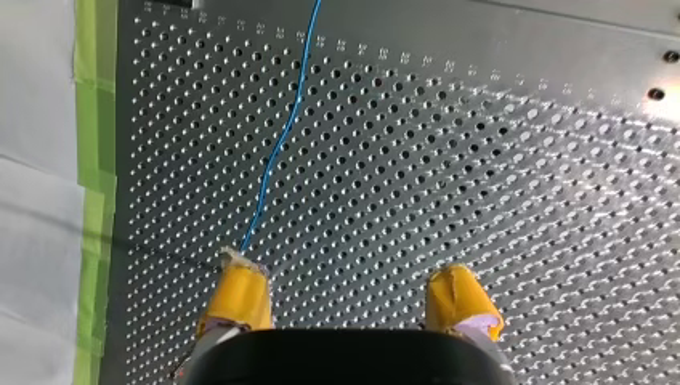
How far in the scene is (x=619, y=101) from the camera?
402 millimetres

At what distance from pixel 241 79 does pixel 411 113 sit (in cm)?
17.0

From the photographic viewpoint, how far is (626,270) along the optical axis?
0.447 m

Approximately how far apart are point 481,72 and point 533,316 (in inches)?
9.53

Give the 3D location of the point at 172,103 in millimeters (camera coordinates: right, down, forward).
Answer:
(-176, -107, 503)

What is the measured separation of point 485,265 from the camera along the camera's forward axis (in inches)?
18.69

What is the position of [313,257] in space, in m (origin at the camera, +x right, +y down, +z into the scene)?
(-0.031, 0.055, 0.521)

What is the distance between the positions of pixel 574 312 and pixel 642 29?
0.841 ft

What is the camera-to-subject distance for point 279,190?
1.654 ft

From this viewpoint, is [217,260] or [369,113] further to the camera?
[217,260]

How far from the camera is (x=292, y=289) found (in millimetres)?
539

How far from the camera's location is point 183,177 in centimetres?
52.8

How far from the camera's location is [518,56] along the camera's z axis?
1.345 ft

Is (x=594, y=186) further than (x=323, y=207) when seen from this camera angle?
No

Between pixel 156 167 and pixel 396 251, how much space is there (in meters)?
0.278

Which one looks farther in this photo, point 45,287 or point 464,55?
point 45,287

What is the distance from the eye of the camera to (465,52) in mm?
419
